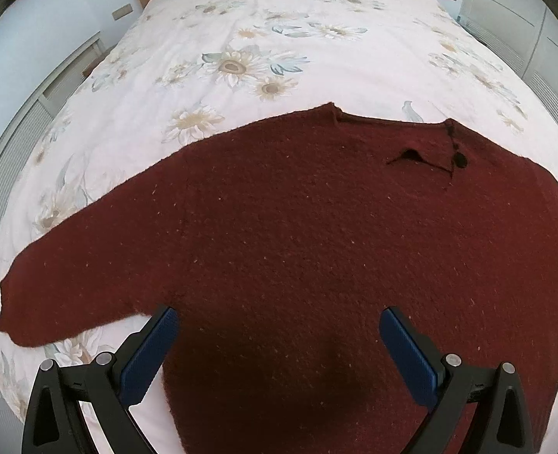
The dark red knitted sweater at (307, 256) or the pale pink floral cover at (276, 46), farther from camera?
the pale pink floral cover
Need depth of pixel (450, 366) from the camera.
0.057 m
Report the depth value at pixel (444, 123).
0.242 m
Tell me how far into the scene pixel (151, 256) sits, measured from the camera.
0.200 m
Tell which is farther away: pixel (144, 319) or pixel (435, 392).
pixel (144, 319)
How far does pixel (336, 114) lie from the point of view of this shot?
0.247 m
